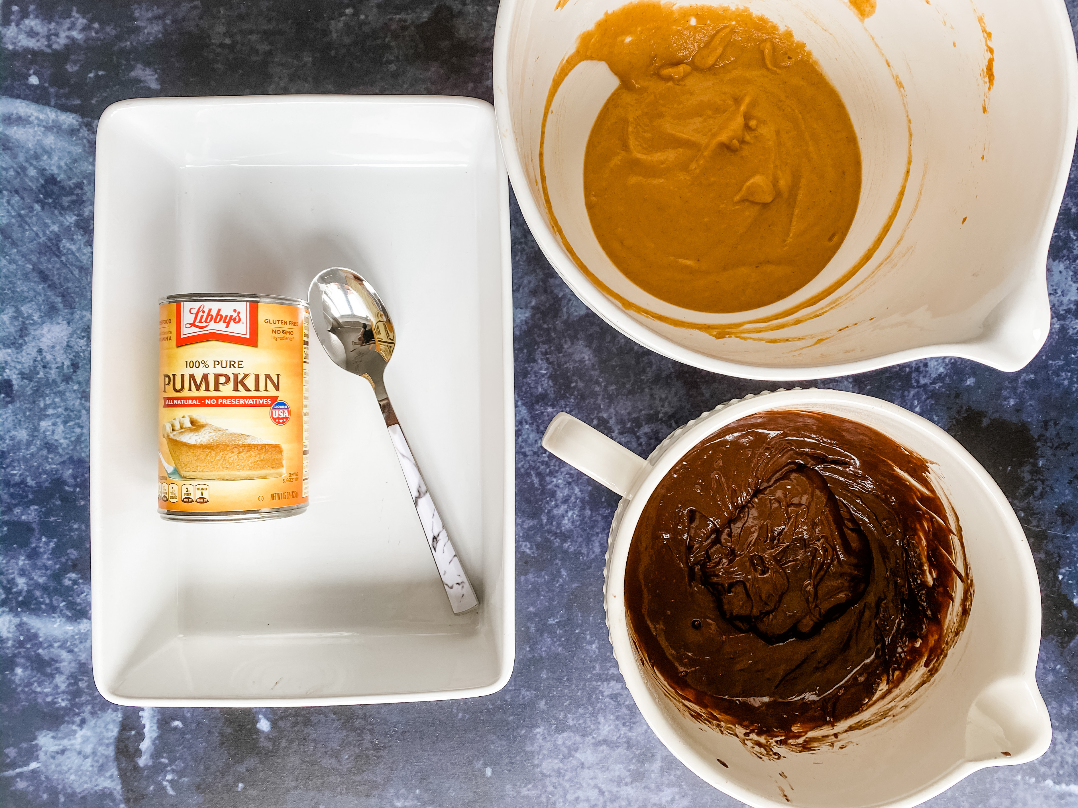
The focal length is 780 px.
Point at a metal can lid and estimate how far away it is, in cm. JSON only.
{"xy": [235, 298], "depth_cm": 37.0}
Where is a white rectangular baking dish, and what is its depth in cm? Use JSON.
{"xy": [358, 514], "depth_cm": 43.0}
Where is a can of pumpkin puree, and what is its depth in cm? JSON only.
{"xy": [233, 406], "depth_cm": 37.4}
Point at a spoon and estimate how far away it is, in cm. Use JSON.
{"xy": [369, 358], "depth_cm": 42.1}
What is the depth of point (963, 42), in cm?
33.2
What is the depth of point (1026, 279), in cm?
29.2
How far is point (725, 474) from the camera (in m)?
0.398
